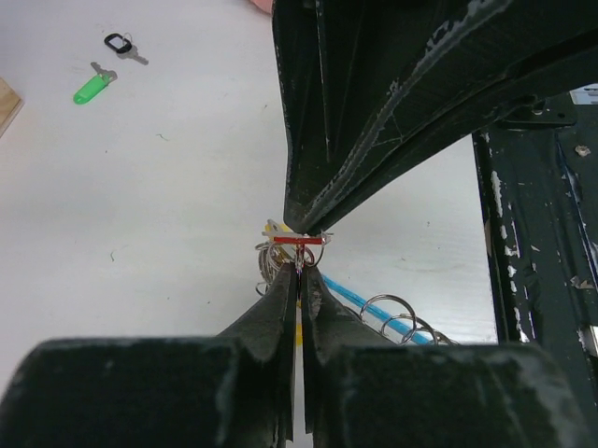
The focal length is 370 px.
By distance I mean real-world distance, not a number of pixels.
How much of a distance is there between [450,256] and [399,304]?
0.191 ft

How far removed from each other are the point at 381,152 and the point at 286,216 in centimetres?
5.0

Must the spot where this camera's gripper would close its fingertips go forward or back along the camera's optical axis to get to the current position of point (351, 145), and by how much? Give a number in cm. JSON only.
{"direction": "back", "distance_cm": 4.8}

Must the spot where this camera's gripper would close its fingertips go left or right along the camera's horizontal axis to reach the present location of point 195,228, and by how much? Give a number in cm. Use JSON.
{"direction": "left", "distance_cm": 9.1}

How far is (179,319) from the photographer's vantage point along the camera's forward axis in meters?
0.274

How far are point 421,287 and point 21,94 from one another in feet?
1.609

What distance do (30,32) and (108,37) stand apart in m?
0.123

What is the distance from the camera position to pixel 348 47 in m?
0.097

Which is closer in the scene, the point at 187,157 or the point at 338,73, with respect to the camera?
the point at 338,73

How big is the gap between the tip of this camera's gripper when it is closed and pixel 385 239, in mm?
161

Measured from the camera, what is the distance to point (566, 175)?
12.10 inches

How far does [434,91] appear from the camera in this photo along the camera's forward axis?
0.238 ft

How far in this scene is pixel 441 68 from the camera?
6.5 cm

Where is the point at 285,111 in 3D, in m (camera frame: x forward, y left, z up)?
(0.120, 0.006, 0.037)

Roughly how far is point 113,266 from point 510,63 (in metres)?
0.313

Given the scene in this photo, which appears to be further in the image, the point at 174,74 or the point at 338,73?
the point at 174,74

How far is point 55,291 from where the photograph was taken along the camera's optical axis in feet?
0.963

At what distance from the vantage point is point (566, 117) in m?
0.332

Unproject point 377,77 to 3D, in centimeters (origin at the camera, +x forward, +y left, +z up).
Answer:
(9.0, -1.8, 3.6)

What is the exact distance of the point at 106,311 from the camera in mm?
282

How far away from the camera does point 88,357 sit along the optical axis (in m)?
0.033

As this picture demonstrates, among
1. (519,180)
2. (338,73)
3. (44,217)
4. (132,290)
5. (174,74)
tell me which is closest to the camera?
(338,73)

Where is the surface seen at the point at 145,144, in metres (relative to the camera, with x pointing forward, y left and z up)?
(0.369, 0.162, 0.081)

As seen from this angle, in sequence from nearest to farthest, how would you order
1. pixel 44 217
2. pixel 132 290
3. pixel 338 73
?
pixel 338 73, pixel 132 290, pixel 44 217

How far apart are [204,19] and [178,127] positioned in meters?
0.195

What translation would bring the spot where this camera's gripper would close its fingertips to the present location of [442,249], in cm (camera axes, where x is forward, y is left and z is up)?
(13.7, -11.1, -0.2)

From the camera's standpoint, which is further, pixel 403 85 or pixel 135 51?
pixel 135 51
